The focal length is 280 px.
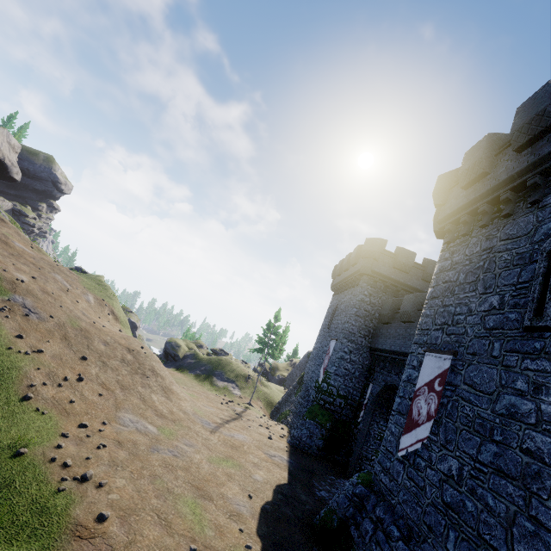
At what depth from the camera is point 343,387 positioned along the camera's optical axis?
21344mm

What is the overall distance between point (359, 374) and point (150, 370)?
15321 millimetres

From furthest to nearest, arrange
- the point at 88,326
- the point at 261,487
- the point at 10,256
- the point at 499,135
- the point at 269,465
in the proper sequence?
the point at 10,256 > the point at 88,326 > the point at 269,465 > the point at 261,487 > the point at 499,135

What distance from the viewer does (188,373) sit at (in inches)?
1266

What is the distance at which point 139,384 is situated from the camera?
1644cm

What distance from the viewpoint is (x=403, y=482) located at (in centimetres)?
917

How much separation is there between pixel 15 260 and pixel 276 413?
26.8 meters

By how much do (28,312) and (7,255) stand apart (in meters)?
9.06

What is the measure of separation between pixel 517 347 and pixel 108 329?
74.3 ft

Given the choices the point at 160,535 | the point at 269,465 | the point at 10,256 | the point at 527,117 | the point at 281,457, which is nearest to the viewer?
the point at 160,535

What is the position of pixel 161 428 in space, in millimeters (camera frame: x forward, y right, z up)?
(13836, -5729, -7675)

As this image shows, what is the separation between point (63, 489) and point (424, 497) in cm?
1054

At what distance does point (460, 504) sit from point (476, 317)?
524 cm

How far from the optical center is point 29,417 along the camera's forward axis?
10109 millimetres

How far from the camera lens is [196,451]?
13.2m

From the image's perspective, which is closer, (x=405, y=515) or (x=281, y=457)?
(x=405, y=515)

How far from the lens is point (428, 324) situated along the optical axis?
11.5 m

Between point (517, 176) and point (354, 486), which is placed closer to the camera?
point (517, 176)

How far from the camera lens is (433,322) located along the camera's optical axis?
36.8ft

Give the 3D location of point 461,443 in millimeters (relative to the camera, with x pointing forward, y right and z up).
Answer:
(7633, 5164, -4663)

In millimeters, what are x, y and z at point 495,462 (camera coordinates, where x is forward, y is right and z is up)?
(6543, 5224, -4447)

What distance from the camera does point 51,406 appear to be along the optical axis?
11.1 metres
